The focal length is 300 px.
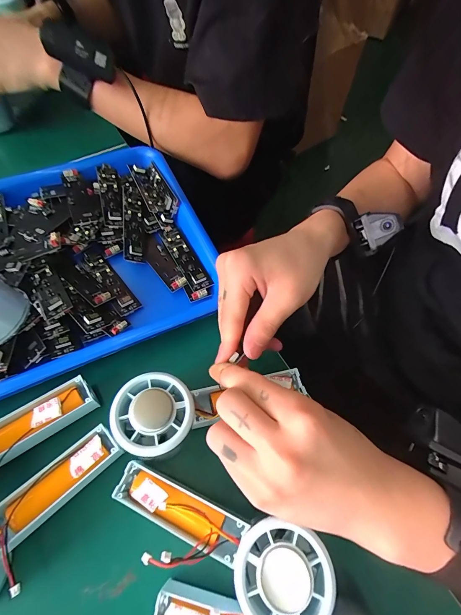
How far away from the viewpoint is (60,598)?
21.0 cm

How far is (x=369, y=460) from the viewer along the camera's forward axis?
18.1 centimetres

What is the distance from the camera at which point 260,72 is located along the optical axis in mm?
331

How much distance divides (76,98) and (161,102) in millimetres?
115

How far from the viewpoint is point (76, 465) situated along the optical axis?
218mm

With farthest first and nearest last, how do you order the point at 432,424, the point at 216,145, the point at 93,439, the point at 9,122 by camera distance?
the point at 9,122 → the point at 216,145 → the point at 93,439 → the point at 432,424

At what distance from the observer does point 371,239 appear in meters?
0.265

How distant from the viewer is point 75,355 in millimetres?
253

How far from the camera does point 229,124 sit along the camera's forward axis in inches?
14.01

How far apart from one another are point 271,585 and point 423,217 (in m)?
0.347

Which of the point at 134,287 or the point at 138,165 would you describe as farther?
the point at 138,165

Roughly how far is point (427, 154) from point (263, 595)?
395mm

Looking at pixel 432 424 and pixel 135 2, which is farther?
pixel 135 2

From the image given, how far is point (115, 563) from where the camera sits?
0.724ft

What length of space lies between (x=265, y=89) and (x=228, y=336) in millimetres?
301

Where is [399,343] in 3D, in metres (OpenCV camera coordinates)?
(0.184, 0.039, 0.325)

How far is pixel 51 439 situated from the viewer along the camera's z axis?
247 mm

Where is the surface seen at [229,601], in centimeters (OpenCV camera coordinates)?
(0.0, 19.9, 20.2)

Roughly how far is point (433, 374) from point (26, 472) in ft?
1.213

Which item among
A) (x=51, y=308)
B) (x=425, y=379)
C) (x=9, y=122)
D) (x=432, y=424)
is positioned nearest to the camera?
(x=432, y=424)

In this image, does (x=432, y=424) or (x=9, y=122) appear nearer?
(x=432, y=424)

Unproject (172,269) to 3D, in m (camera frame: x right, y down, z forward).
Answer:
(-0.062, -0.041, 0.319)

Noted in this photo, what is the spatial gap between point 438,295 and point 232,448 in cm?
27.4
